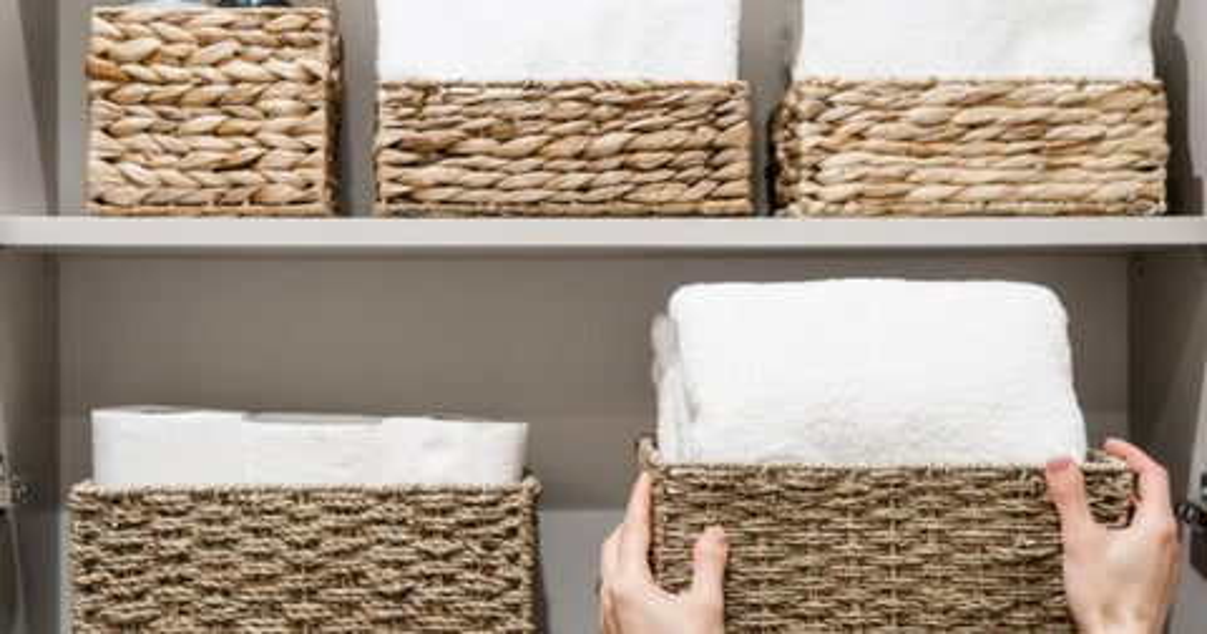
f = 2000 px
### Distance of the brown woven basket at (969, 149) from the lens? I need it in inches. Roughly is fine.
57 inches

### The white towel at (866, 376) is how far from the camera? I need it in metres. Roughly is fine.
1.32 metres

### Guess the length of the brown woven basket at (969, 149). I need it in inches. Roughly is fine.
11 inches

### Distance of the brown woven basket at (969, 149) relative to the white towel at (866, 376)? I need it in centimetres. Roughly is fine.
22 centimetres

